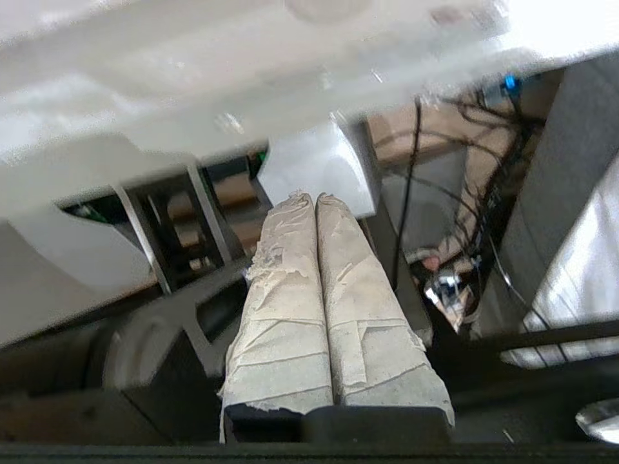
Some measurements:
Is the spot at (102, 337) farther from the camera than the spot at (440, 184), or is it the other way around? spot at (440, 184)
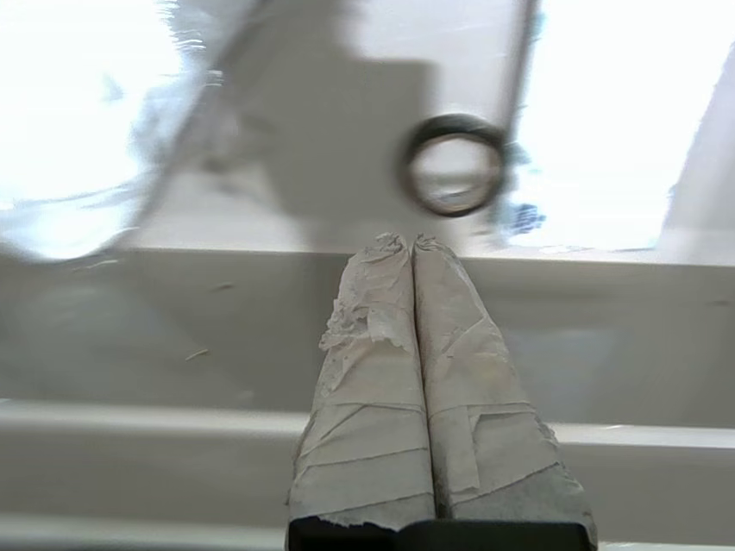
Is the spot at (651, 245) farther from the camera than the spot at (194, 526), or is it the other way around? spot at (651, 245)
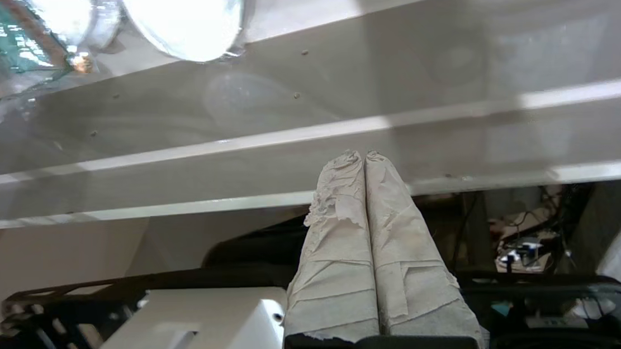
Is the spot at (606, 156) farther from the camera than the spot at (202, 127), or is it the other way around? spot at (202, 127)
